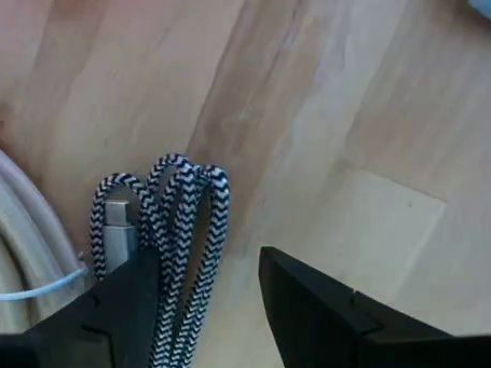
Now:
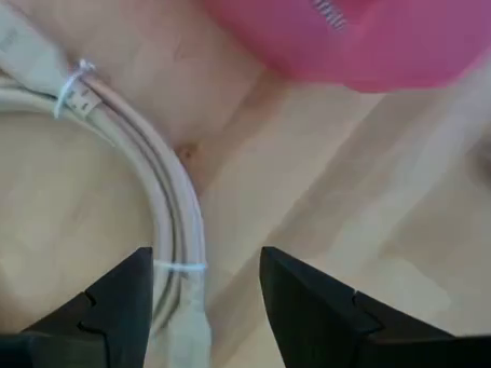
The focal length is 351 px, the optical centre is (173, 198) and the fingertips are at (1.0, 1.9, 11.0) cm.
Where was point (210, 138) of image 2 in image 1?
[26, 84]
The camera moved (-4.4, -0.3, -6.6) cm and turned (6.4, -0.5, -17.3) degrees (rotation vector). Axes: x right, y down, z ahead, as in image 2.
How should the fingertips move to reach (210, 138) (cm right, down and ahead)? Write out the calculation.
In image 1: (26, 84)
Lens distortion: small
Without the rotation = (26, 84) rotated by (-6.4, 0.5, 17.3) degrees = (68, 90)
Disparity in x = 68 - 210 = -142 px
Pixels from centre = 68 - 173 = -105 px
Depth = (focal length × move right - pixels from centre × move ahead) / disparity = (351 × (-4.4) - (-105) × (-6.6)) / (-142) = (-1544.4 - 693) / (-142) = -2237.4 / (-142) = 15.8 cm
Right of the camera = (x - centre x) × depth / focal length = (210 - 173) × 15.8 / 351 = 1.7 cm
Down from the camera = (y - centre y) × depth / focal length = (138 - 198) × 15.8 / 351 = -2.7 cm
From the fingertips = (right, down, depth) - fingertips = (1.7, -2.7, 15.8) - (1.0, 1.9, 11.0) = (0.7, -4.6, 4.8) cm
Between the fingers? no
